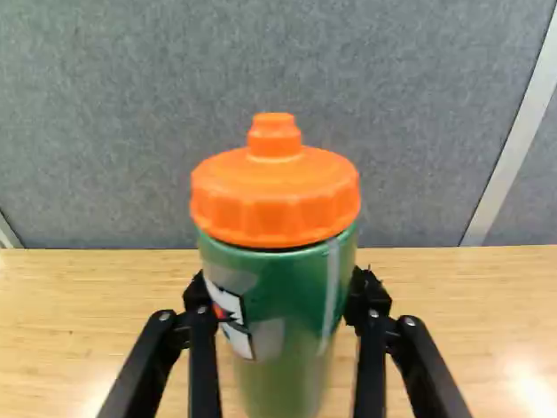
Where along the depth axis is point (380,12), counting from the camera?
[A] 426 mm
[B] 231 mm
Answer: [B]
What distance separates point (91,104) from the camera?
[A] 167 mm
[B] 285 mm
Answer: [B]
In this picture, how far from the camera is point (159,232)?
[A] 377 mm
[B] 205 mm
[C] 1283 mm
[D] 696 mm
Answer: [A]
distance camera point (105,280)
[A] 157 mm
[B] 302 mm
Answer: [B]
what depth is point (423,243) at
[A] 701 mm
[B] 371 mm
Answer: [B]
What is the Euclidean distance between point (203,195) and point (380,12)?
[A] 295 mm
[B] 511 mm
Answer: [A]
